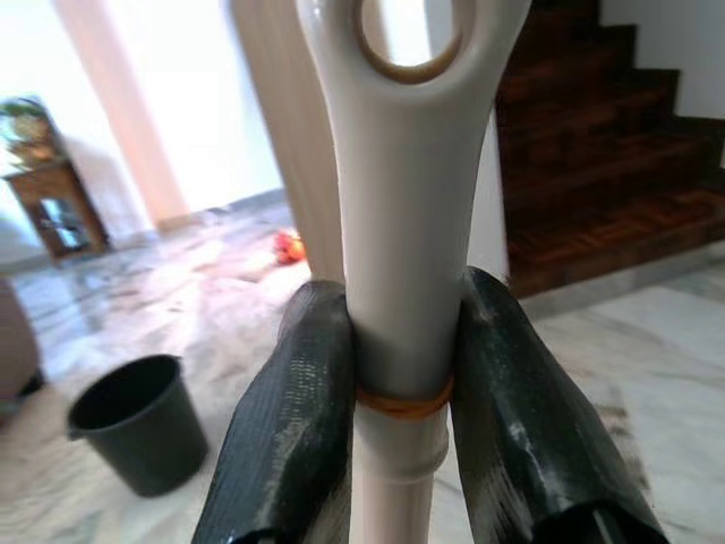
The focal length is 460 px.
The white broom handle at pixel (x=402, y=226) is at a depth of 6.8 cm.
The surface at (x=410, y=212) lies at a distance from the surface at (x=411, y=125) of about 1.2 cm.
Measured from the camera, the surface at (x=361, y=382) is 8.6 cm away.
